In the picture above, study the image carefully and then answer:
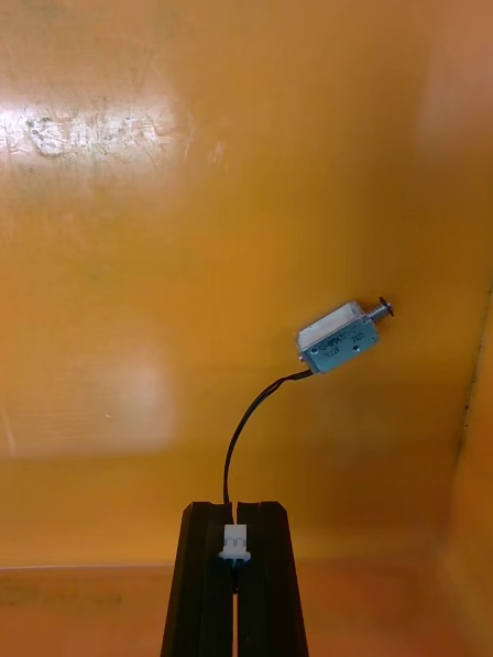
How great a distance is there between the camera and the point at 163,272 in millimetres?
122

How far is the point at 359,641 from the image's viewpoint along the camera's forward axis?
0.475 ft

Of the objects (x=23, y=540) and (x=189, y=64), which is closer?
(x=189, y=64)

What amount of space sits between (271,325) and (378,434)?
54 mm

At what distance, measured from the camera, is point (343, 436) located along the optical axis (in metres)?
0.147

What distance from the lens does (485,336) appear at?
0.132 meters

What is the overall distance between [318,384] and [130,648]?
0.351 feet

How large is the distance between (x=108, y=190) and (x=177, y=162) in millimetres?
20

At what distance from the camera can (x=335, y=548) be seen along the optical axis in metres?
0.168

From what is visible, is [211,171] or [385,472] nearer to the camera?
[211,171]

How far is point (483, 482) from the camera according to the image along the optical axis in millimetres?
140

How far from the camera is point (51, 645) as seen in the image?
0.146 m

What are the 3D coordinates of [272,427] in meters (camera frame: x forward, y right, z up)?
(0.144, 0.009, -0.033)

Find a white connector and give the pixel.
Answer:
(237, 545)

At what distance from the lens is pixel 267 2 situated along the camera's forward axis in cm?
9.8

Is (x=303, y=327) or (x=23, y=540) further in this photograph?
(x=23, y=540)

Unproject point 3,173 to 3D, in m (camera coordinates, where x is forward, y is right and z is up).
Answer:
(0.111, -0.064, 0.041)
